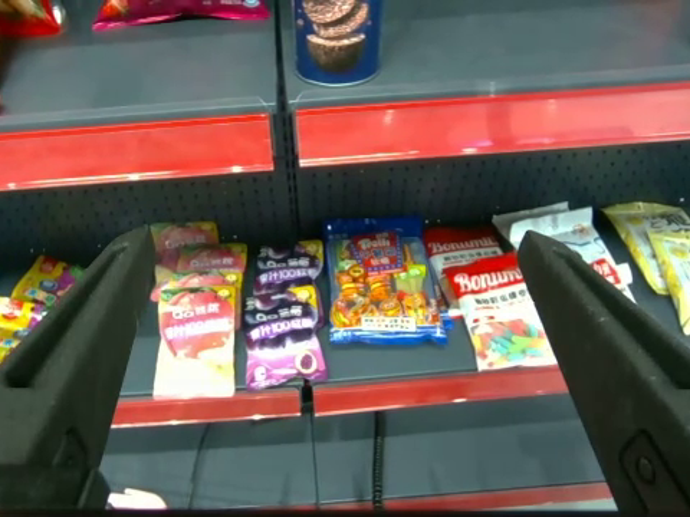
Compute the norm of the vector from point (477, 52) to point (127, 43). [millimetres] 332
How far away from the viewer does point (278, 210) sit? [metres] 0.831
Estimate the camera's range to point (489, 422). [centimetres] 107.1
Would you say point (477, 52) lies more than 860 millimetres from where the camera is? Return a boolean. false
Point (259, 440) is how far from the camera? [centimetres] 101.6
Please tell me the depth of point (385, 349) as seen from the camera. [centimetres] 69.2
